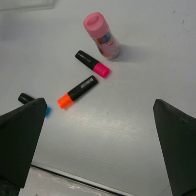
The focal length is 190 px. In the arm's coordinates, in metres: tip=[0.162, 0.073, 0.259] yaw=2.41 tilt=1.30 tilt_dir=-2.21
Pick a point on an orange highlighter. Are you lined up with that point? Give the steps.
Orange highlighter: pixel (77, 91)
Going straight down, the gripper lands at: (148, 138)
Error right in the image ≈ -0.151 m
Error up in the image ≈ 0.105 m
Image right, in the arm's axes = (cos(yaw), sin(yaw)) = (cos(2.41), sin(2.41)) = (-0.744, 0.668)
Image up, in the arm's axes = (-sin(yaw), cos(yaw)) = (-0.668, -0.744)
Move = error right × image right + error up × image up = -0.151 × (-0.744, 0.668) + 0.105 × (-0.668, -0.744) = (0.042, -0.179) m
New position = tip + move = (0.162, 0.073) + (0.042, -0.179) = (0.204, -0.106) m
Length of the move = √(0.042² + (-0.179)²) = 0.184 m
Lined up (within 0.02 m)? 0.184 ≥ 0.02, so no
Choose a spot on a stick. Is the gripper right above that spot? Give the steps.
Stick: pixel (102, 35)
Going straight down, the gripper lands at: (148, 138)
Error right in the image ≈ -0.058 m
Error up in the image ≈ 0.182 m
Image right, in the arm's axes = (cos(yaw), sin(yaw)) = (cos(2.41), sin(2.41)) = (-0.744, 0.668)
Image up, in the arm's axes = (-sin(yaw), cos(yaw)) = (-0.668, -0.744)
Move = error right × image right + error up × image up = -0.058 × (-0.744, 0.668) + 0.182 × (-0.668, -0.744) = (-0.078, -0.174) m
New position = tip + move = (0.162, 0.073) + (-0.078, -0.174) = (0.084, -0.101) m
Length of the move = √((-0.078)² + (-0.174)²) = 0.191 m
Lined up (within 0.02 m)? 0.191 ≥ 0.02, so no
